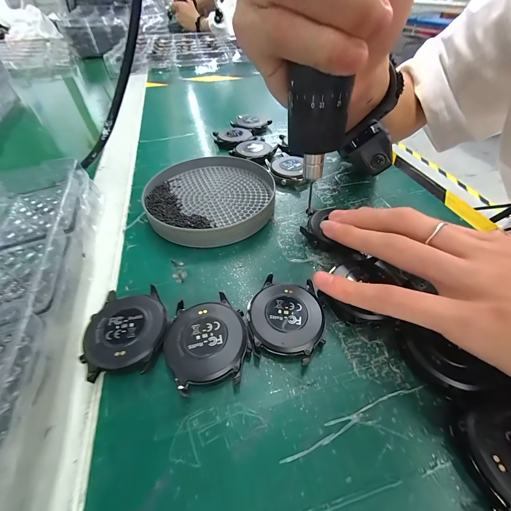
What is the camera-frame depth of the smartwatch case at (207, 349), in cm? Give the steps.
Opposite edges: (219, 292), (219, 381)
Real size across the line of sight ≈ 5.0 cm
Size in pixels = 381 − 292 = 89 px
Focal length ≈ 250 px
Distance = focal length × real size / size in pixels = 250 × 5.0 / 89 = 14.0 cm
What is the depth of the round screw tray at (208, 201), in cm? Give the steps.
Opposite edges: (141, 200), (275, 200)
Real size across the line of sight ≈ 12.2 cm
Size in pixels = 275 − 141 = 134 px
Distance = focal length × real size / size in pixels = 250 × 12.2 / 134 = 22.8 cm
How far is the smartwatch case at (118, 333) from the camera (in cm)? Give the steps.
Opposite edges: (154, 285), (87, 380)
Real size across the line of sight ≈ 6.7 cm
Size in pixels = √((154 − 87)² + (380 − 285)²) = 116 px
Distance = focal length × real size / size in pixels = 250 × 6.7 / 116 = 14.4 cm
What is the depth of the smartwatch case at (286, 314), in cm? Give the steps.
Opposite edges: (307, 280), (307, 364)
Real size across the line of sight ≈ 5.0 cm
Size in pixels = 364 − 280 = 84 px
Distance = focal length × real size / size in pixels = 250 × 5.0 / 84 = 14.9 cm
